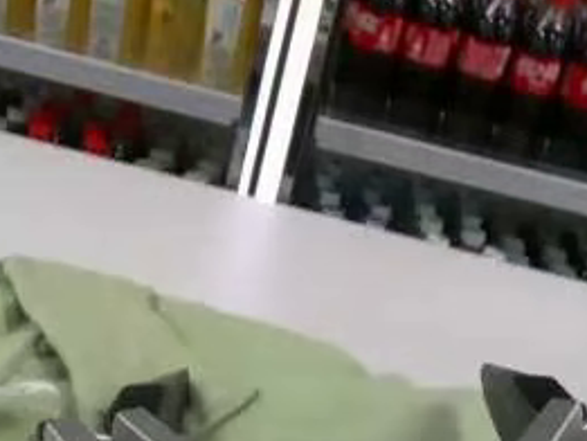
The depth of the spot at x=192, y=340 is 27.6 cm.
Relative to the camera, the spot at x=165, y=28 sits at a depth of 96.0 cm.
In camera coordinates, the spot at x=477, y=232 has a depth of 108.2 cm.
